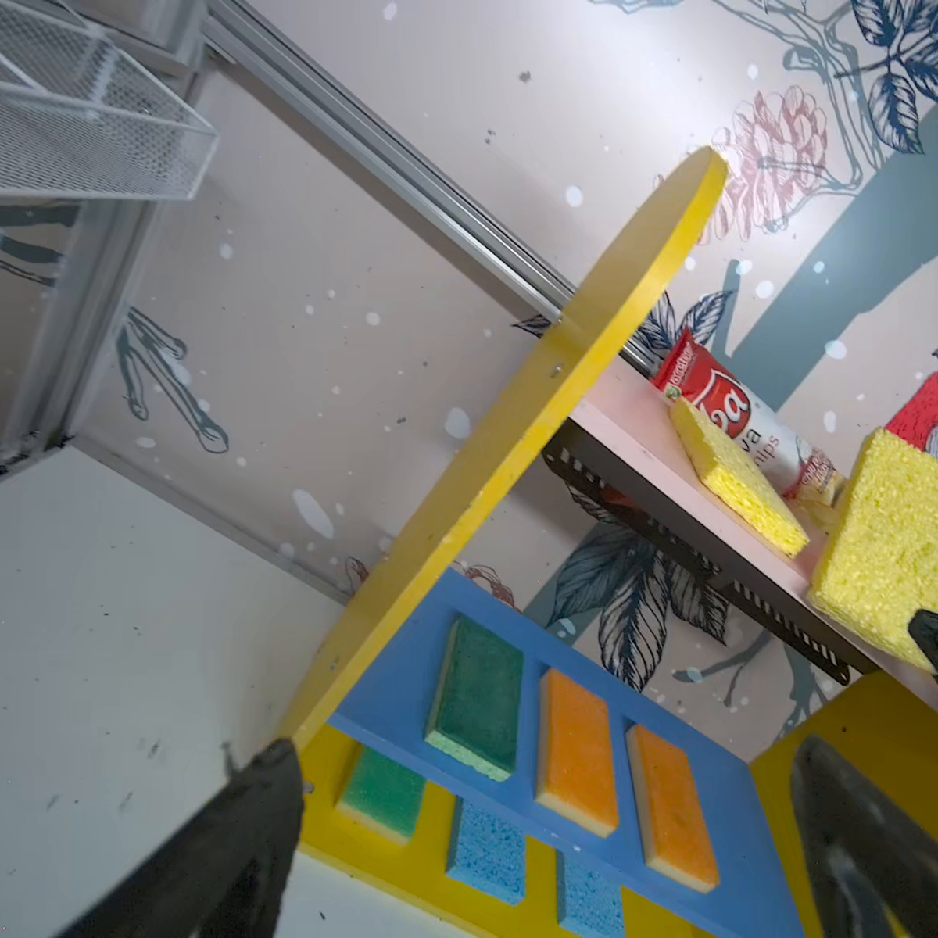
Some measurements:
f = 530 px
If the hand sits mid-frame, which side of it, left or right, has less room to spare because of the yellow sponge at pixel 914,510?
right
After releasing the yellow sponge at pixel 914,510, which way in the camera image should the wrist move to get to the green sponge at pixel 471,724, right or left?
left
